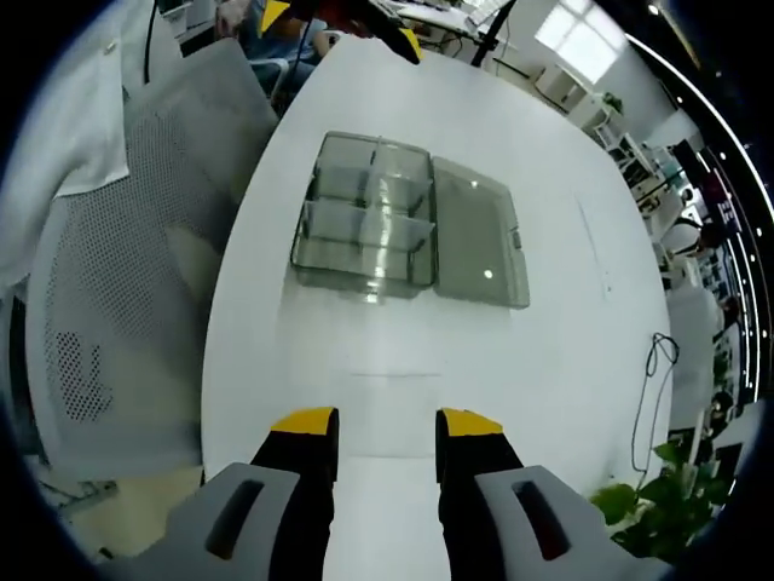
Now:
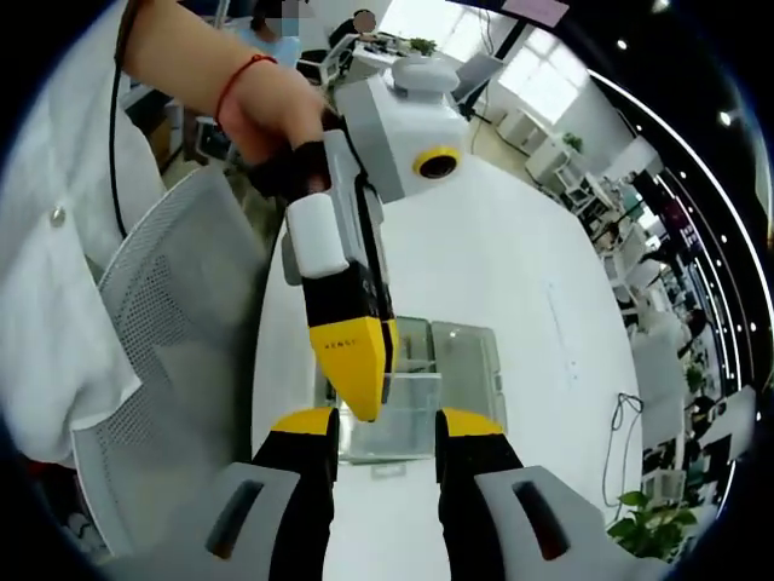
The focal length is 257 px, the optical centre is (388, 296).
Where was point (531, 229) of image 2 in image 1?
[558, 142]
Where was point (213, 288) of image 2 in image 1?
[218, 127]
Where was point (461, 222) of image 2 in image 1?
[479, 114]
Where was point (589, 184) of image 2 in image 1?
[629, 145]
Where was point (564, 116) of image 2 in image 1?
[603, 78]
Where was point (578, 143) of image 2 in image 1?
[618, 104]
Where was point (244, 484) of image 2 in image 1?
on the gripper
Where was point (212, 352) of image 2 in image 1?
[204, 178]
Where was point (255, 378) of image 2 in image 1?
[241, 204]
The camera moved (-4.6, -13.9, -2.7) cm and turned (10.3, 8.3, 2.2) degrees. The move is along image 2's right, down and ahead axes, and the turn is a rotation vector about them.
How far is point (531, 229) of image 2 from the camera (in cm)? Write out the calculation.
Match in image 1: (558, 142)
Lens distortion: too large to triangulate
Depth: about 63.7 cm
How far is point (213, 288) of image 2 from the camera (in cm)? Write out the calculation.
Match in image 1: (218, 127)
Lens distortion: too large to triangulate
Depth: about 22.1 cm
